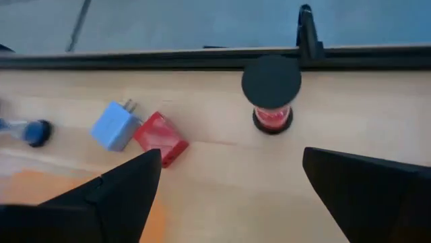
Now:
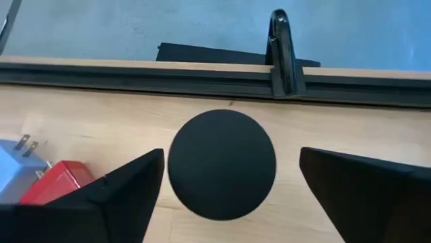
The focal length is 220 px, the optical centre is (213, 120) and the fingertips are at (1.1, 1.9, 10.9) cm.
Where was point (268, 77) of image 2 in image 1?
[297, 52]
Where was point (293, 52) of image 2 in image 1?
[315, 33]
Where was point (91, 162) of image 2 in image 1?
[173, 117]
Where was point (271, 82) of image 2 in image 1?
[300, 55]
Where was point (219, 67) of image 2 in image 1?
[257, 48]
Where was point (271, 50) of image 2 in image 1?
[299, 35]
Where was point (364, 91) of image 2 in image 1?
[372, 58]
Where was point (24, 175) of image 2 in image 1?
[132, 122]
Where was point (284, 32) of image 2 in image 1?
[308, 19]
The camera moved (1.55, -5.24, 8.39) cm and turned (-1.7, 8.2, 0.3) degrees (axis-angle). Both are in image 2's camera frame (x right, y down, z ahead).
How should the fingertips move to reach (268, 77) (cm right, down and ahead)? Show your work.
Match in image 1: (297, 52)
Lens distortion: small
Without the rotation = (297, 52) rotated by (1.7, -8.2, -0.3) degrees = (263, 47)
Disparity in y = 47 - 77 = -30 px
Pixels from centre = 47 - 120 = -73 px
Depth = (focal length × move down - pixels from centre × move ahead) / disparity = (220 × (-5.24) - (-73) × 8.39) / (-30) = (-1152.8 - (-612.47)) / (-30) = -540.33 / (-30) = 18.0 cm
Right of the camera = (x - centre x) × depth / focal length = (268 - 213) × 18.0 / 220 = 4.5 cm
Down from the camera = (y - centre y) × depth / focal length = (77 - 120) × 18.0 / 220 = -3.5 cm
Offset = (right, down, depth) - fingertips = (4.5, -3.5, 18.0) - (1.1, 1.9, 10.9) = (3.4, -5.4, 7.1) cm
If I closed now, would that point be between the fingertips? no
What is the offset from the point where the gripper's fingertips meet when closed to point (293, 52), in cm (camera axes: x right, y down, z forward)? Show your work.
Match in image 1: (315, 33)
Lens distortion: small, but the shift is too small to rely on once the turn is undone
Depth ≈ 16.7 cm
Right of the camera = (x - centre x) × depth / focal length = (293 - 213) × 16.7 / 220 = 6.1 cm
Down from the camera = (y - centre y) × depth / focal length = (52 - 120) × 16.7 / 220 = -5.2 cm
Offset = (right, down, depth) - fingertips = (6.1, -5.2, 16.7) - (1.1, 1.9, 10.9) = (5.0, -7.1, 5.8) cm
If I closed now, would that point be between the fingertips? no
